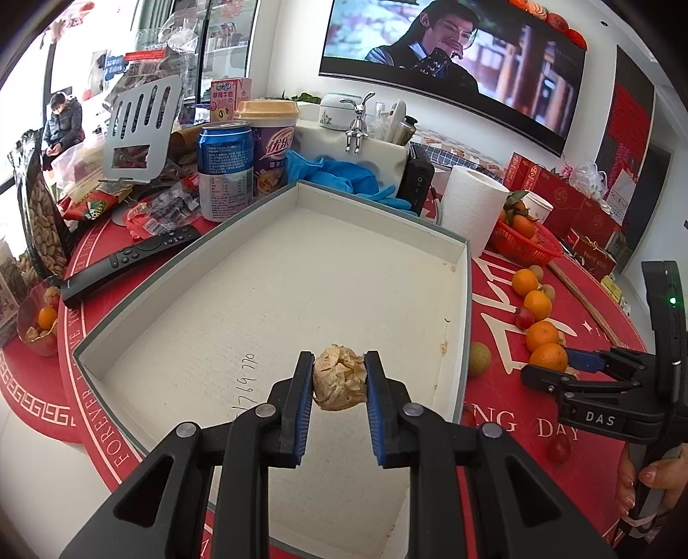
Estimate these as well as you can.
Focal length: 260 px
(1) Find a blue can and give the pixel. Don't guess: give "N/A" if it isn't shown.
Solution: (226, 168)
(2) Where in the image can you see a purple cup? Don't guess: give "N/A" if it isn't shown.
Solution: (269, 145)
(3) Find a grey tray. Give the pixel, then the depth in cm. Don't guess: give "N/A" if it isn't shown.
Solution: (275, 301), 19.5 cm
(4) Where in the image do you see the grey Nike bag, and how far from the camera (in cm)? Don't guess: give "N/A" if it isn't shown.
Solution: N/A
